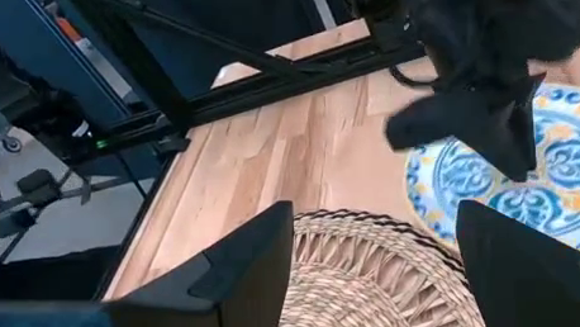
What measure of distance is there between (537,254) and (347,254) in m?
0.308

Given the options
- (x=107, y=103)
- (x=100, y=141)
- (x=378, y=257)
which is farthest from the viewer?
(x=107, y=103)

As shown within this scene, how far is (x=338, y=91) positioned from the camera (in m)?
0.572

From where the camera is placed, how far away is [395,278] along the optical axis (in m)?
0.332

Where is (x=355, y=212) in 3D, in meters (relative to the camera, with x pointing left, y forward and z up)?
(-0.065, 0.402, -0.048)

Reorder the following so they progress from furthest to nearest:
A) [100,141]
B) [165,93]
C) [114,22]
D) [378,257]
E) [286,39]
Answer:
1. [286,39]
2. [100,141]
3. [165,93]
4. [114,22]
5. [378,257]

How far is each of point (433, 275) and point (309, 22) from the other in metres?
1.151

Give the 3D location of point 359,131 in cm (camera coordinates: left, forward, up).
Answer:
(-8.4, 49.1, 3.9)

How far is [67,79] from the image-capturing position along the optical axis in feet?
5.253

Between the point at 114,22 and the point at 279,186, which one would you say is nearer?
the point at 279,186

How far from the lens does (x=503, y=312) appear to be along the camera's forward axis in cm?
7.9

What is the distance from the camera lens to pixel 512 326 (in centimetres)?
7.7

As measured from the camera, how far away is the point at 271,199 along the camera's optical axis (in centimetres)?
47.9

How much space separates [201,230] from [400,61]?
339 mm

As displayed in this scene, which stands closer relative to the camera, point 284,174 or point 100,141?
point 284,174

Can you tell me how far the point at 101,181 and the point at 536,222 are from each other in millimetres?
2390

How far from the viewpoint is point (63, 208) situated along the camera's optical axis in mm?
2352

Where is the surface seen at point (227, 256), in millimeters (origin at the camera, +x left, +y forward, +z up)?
(11, 74, -16)

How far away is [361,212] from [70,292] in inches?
17.19

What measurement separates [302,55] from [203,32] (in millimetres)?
183

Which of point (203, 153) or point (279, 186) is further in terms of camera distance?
point (203, 153)

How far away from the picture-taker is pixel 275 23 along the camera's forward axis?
134.3cm

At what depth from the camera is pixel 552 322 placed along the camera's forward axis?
0.064m
